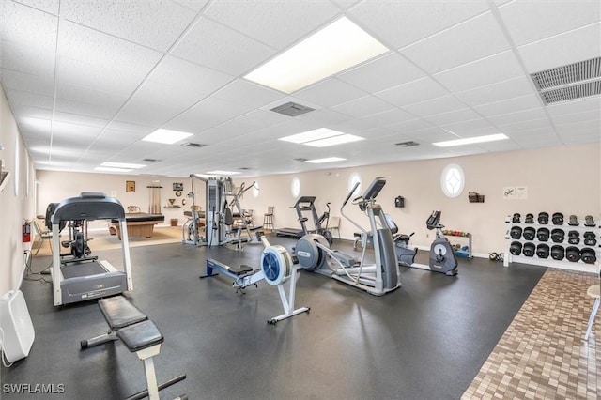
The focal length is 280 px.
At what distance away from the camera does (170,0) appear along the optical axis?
4.95ft

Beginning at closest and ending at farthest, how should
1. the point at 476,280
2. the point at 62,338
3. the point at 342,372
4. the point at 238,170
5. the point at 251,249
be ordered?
the point at 342,372 → the point at 62,338 → the point at 476,280 → the point at 251,249 → the point at 238,170

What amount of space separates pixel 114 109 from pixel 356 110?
2.92 m

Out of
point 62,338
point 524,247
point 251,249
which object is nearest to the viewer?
point 62,338

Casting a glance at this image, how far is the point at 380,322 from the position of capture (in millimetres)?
3088

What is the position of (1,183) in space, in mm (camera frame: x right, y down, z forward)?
(-2262, -124, 2086)

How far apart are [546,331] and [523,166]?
436 centimetres

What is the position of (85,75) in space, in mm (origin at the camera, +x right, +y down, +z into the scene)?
(-1885, -1093, 2424)

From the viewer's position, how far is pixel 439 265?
17.1ft

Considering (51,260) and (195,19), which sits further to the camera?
(51,260)

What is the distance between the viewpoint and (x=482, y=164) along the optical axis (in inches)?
257

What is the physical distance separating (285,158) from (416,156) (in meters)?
3.33

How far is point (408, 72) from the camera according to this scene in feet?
7.82

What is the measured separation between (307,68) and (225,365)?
2.58m

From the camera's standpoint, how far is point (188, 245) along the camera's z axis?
785 cm

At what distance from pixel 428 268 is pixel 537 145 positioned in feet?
10.6

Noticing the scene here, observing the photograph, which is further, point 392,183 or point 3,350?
point 392,183

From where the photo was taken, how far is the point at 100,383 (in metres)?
2.03

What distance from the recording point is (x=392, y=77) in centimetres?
248

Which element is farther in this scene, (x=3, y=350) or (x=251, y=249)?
(x=251, y=249)

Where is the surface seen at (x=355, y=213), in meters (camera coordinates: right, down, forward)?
(1.81, 0.45, 9.09)

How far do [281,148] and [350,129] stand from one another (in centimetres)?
201

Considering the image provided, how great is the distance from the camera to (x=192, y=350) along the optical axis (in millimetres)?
2473
